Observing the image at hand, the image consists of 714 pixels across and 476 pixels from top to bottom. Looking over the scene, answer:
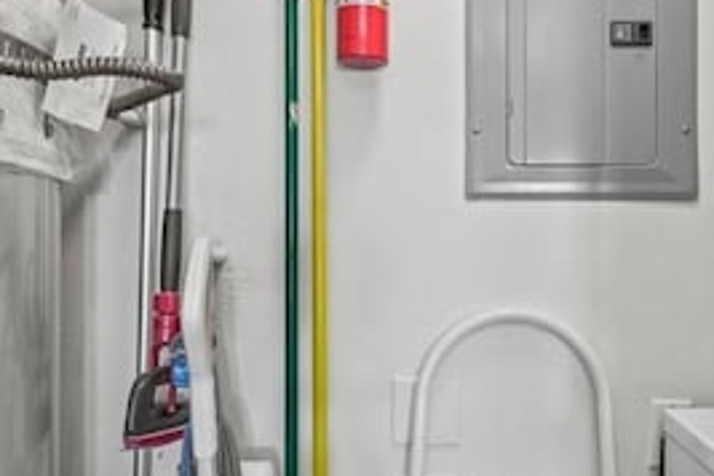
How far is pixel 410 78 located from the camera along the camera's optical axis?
1283 millimetres

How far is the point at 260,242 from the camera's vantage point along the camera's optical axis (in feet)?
4.33

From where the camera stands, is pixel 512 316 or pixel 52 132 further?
pixel 512 316

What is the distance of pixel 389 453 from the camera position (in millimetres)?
1288

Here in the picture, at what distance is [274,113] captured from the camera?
4.32 feet

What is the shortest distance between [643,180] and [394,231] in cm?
46

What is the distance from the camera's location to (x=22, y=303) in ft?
3.24

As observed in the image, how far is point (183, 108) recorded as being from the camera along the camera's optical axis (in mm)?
1321

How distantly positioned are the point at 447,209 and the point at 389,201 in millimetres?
108

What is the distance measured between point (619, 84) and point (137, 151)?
2.86 feet

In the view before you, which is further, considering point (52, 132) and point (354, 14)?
point (354, 14)

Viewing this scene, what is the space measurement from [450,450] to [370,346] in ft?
0.78

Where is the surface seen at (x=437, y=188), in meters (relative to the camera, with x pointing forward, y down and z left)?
(1.28, -0.09, -0.16)

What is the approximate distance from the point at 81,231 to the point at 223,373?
14.3 inches

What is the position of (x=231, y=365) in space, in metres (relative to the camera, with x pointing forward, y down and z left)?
(1.31, 0.23, 0.21)

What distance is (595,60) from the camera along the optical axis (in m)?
1.22

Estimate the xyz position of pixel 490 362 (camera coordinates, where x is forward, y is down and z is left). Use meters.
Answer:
(1.27, 0.23, -0.25)

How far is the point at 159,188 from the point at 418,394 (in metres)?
0.57

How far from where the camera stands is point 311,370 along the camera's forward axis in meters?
1.29

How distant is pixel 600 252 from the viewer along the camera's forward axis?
1.23 m

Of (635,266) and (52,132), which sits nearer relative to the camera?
(52,132)
